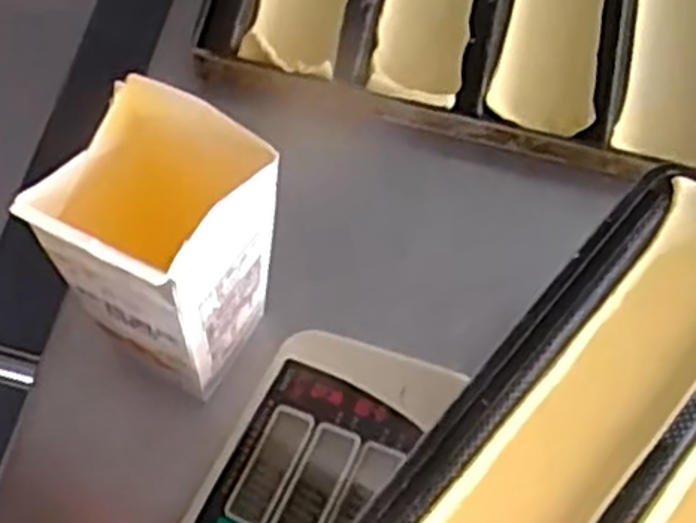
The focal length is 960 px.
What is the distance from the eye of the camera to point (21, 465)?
0.644 meters

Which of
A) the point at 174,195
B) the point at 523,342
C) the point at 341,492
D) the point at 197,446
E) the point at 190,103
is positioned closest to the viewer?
the point at 190,103

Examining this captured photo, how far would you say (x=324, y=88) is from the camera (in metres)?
0.652

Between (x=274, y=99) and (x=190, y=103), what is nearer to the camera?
(x=190, y=103)

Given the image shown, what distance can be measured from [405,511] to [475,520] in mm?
34

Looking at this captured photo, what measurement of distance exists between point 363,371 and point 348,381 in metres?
0.011

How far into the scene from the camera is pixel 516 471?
0.458 metres

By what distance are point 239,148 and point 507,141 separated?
1.029 feet

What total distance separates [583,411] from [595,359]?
27 mm

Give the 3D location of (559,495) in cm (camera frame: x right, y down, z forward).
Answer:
(9.8, 10.8, 45.4)

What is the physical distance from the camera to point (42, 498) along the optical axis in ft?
2.117

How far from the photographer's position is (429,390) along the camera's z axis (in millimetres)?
535

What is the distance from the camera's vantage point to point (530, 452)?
46.0cm

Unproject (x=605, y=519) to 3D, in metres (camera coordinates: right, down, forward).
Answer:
(0.118, 0.118, 0.452)

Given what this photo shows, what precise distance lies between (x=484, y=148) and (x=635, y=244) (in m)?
0.190

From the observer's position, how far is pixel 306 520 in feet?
1.729

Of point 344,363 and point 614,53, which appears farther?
point 614,53

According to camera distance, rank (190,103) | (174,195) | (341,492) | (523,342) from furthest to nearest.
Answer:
1. (341,492)
2. (523,342)
3. (174,195)
4. (190,103)

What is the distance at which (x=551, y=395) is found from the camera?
46.8 cm

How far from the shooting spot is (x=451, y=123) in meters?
0.655

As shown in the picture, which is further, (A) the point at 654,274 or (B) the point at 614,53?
(B) the point at 614,53

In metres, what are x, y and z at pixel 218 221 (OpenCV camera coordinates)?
(-0.052, -0.016, 0.384)

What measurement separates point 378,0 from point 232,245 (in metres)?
0.314
